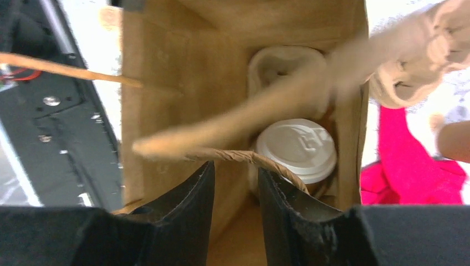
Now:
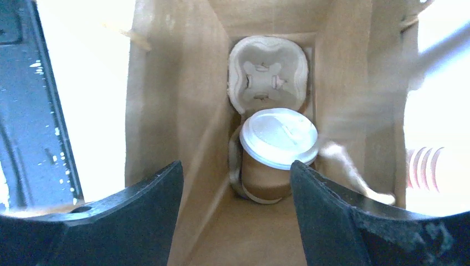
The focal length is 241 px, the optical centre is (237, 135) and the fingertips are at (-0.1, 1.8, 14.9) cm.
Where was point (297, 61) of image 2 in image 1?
[319, 67]
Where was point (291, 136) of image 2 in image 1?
[306, 148]
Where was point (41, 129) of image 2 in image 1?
[109, 166]
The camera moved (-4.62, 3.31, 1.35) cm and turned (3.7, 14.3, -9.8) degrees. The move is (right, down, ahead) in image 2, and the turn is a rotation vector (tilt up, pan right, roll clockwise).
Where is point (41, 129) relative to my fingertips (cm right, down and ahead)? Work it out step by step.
In image 1: (109, 166)
Lens distortion: small
Without the rotation = (109, 166) rotated by (-3.7, -14.3, 9.8) degrees = (11, 157)
Parallax in x = 11 - 41 = -30 px
Pixels from centre = 11 - 237 = -226 px
Depth = (focal length * move right - pixels from centre * move ahead) / parallax = (241 * (-4.62) - (-226) * 1.35) / (-30) = (-1113.42 - (-305.1)) / (-30) = -808.32 / (-30) = 26.9 cm
Right of the camera ~ -22.2 cm
Down from the camera ~ -0.7 cm
Offset = (right, down, depth) - fingertips = (-22.2, -0.7, 26.9) - (-0.1, 1.8, 14.9) = (-22.1, -2.5, 12.0) cm
Is that point where the fingertips would close? no
